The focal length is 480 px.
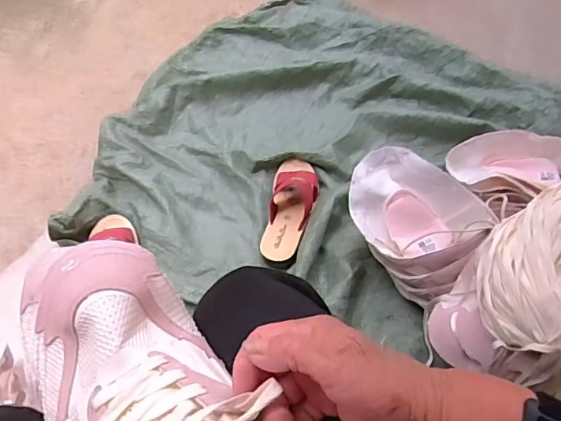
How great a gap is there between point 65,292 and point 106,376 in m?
0.068

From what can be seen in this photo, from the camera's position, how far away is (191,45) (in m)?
1.137

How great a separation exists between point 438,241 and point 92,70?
85.3cm

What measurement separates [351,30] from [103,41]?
0.592 metres

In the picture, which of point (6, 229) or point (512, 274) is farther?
point (6, 229)

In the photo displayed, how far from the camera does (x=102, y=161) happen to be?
0.938 m

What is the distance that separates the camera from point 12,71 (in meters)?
1.109

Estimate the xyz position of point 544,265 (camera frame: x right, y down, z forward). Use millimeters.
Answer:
(332, 69, 602)

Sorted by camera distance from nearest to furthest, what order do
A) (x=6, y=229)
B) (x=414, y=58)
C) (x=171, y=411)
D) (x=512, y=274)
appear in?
(x=171, y=411), (x=512, y=274), (x=6, y=229), (x=414, y=58)

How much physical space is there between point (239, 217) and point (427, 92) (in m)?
0.480

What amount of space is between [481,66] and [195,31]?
26.53 inches

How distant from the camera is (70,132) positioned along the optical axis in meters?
1.024

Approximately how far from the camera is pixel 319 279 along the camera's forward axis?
0.851m

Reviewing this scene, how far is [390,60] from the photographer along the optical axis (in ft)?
3.712

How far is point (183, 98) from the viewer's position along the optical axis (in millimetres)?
1024

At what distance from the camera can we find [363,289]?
84.2cm

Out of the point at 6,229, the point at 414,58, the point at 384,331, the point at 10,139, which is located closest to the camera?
the point at 384,331

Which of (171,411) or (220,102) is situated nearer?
(171,411)

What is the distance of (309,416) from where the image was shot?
321 mm

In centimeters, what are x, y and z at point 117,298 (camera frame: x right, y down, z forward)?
(-10.9, 5.9, 32.5)

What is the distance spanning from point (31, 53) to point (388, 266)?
3.130 ft

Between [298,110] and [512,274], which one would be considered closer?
[512,274]

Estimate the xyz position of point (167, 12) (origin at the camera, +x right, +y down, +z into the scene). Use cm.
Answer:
(-28.5, -50.0, 122.9)
